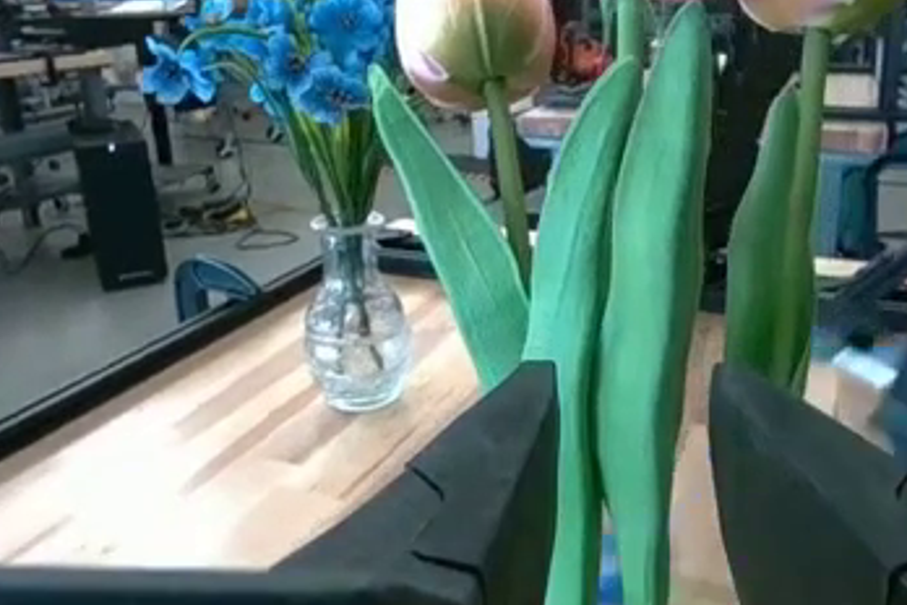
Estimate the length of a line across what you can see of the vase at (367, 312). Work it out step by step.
Physical span: about 6.0 cm
Endpoints: (308, 312), (402, 312)
Span in pixels = 402 - 308 = 94 px
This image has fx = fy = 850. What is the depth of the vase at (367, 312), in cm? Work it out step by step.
Distance = focal length * physical span / span in pixels = 850 * 6.0 / 94 = 54.3 cm
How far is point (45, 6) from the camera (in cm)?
373.5
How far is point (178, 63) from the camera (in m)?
0.37
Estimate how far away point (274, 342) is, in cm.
70.7
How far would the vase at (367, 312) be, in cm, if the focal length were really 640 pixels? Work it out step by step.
Distance = focal length * physical span / span in pixels = 640 * 6.0 / 94 = 40.9 cm
